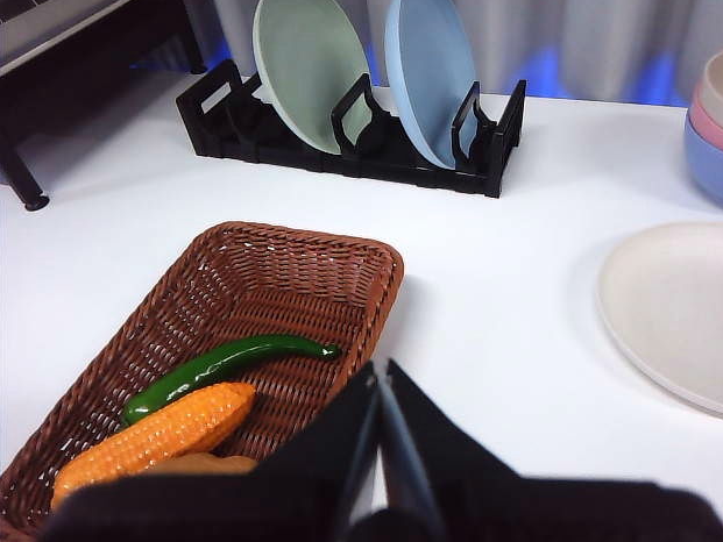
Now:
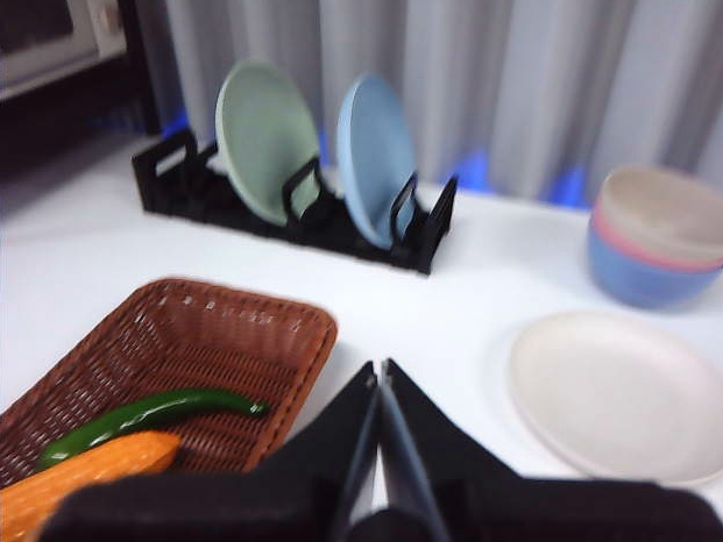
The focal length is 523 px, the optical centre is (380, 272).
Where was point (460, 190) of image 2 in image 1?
[529, 95]
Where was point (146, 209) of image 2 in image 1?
[197, 152]
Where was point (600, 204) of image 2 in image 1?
[699, 95]
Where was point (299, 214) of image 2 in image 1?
[353, 140]
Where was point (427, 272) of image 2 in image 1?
[498, 191]
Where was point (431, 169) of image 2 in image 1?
[495, 76]
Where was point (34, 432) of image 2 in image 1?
[115, 388]
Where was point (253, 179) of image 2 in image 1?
[299, 106]
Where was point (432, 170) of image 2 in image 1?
[496, 77]
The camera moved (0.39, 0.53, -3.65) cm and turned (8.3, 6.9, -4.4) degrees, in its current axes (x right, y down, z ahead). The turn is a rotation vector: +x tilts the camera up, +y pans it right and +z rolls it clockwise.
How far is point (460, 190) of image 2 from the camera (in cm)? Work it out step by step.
Match in image 1: (529, 95)
Lens distortion: small
Corrected for the turn = (529, 95) rotated by (-8.3, -6.9, 4.4) degrees = (468, 188)
Parallax in x = 468 - 460 = 8 px, too small to triangulate
Estimated depth ≈ 82.2 cm
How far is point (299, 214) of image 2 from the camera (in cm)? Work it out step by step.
Match in image 1: (353, 140)
Lens distortion: small
Corrected for the turn = (353, 140) rotated by (-8.3, -6.9, 4.4) degrees = (298, 213)
Parallax in x = 298 - 299 = -1 px, too small to triangulate
Estimated depth ≈ 69.2 cm
